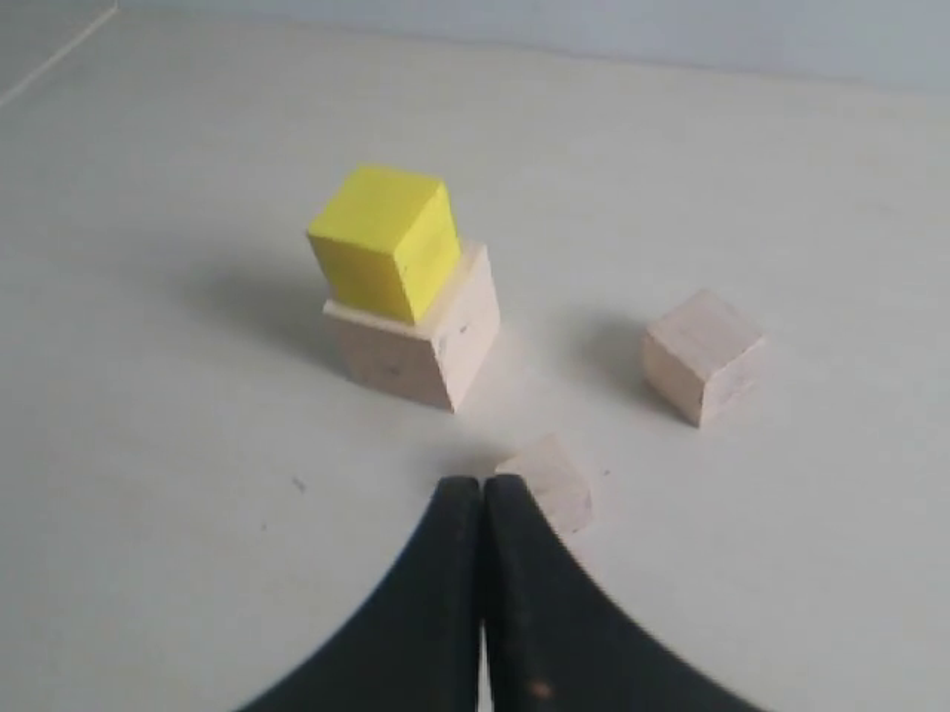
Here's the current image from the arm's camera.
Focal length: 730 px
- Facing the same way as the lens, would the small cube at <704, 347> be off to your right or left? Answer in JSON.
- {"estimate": "right"}
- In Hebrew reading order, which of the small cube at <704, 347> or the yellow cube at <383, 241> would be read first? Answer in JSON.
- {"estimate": "the small cube"}
